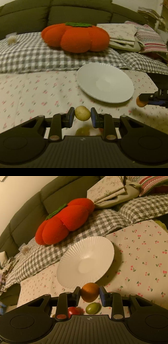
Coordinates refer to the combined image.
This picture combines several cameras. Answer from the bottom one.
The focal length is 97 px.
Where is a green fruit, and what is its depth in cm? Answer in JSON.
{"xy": [92, 307], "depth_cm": 21.4}
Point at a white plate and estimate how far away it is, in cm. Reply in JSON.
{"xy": [77, 253], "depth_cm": 37.3}
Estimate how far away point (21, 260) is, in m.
0.608
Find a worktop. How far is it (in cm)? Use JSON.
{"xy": [148, 260], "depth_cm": 23.5}
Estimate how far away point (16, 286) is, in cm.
58.5
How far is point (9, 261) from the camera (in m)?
0.836
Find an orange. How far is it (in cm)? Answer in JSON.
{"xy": [90, 292], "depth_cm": 13.2}
